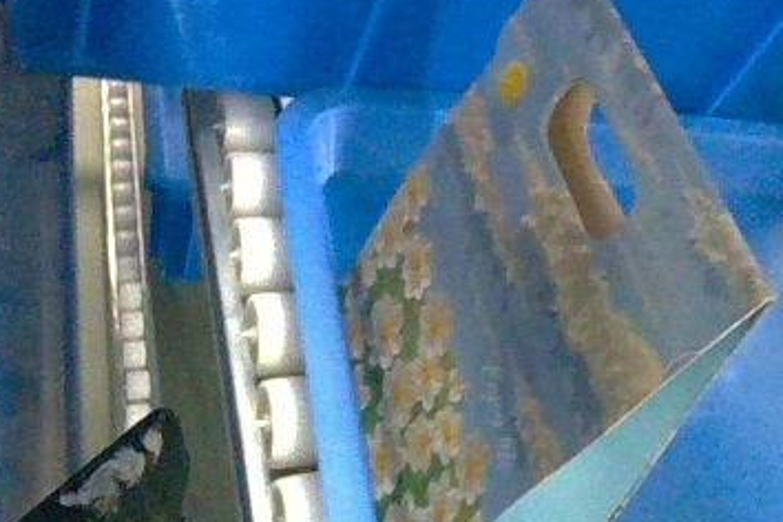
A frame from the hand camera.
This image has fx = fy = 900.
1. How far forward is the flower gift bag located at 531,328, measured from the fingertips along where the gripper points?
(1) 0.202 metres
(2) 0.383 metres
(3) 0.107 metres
(3) 0.107 metres
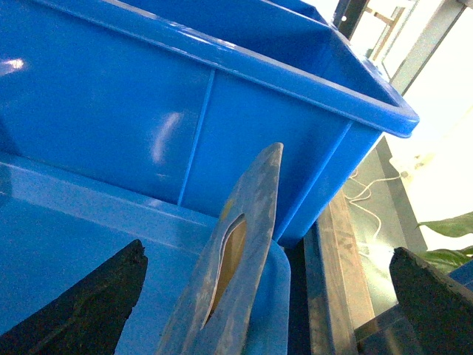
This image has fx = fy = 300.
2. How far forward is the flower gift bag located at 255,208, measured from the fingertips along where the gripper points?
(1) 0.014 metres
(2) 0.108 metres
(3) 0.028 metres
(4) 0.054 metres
(1) 0.014 metres
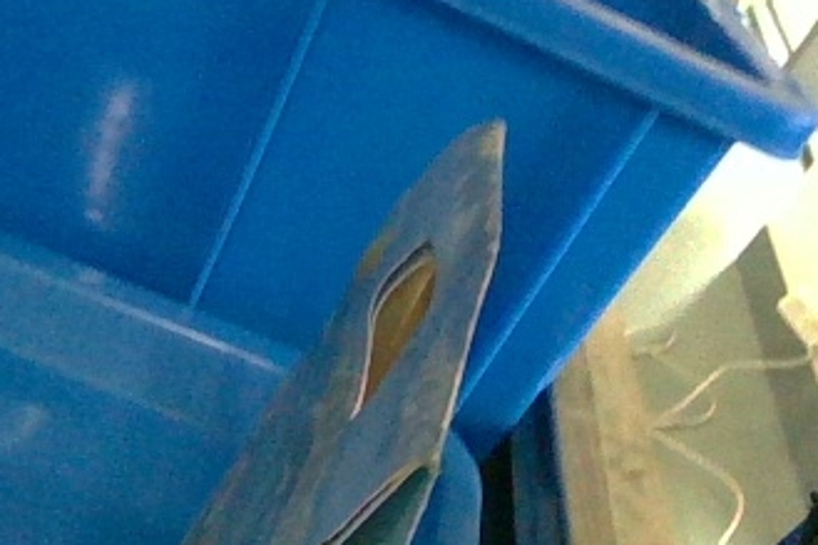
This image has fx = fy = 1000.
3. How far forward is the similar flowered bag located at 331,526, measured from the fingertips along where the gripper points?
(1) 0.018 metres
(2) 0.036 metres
(1) 0.018 metres
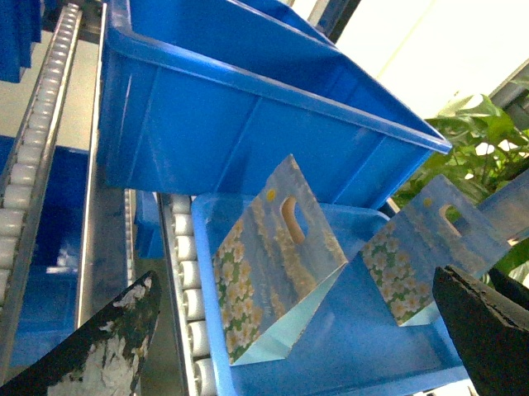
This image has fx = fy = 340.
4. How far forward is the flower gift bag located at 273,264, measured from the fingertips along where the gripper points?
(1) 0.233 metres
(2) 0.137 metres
(2) 0.137 metres
